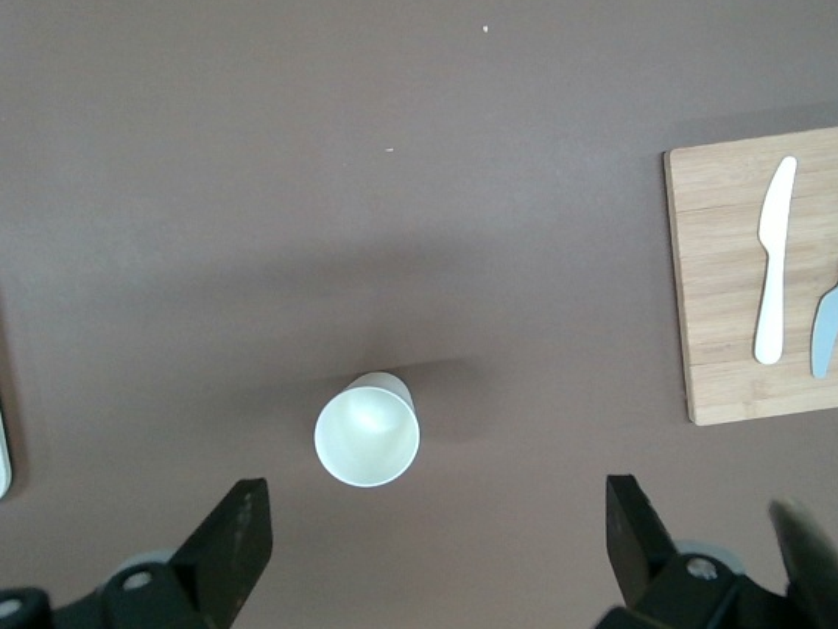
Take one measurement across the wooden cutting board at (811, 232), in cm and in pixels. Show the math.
Real size ≈ 23.8 cm
Edge pixels: (798, 132), (834, 405)
Size in the image = sqrt((834 - 798)^2 + (405 - 132)^2) = 275 px
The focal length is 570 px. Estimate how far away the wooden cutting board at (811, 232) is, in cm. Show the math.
Distance from the camera = focal length * real size / size in the image = 570 * 23.8 / 275 = 49.3 cm
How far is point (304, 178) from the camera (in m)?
0.475
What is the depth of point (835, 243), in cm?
47.8
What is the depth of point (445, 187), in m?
0.478
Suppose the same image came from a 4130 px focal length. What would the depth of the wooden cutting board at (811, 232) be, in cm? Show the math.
Distance from the camera = focal length * real size / size in the image = 4130 * 23.8 / 275 = 357.4 cm
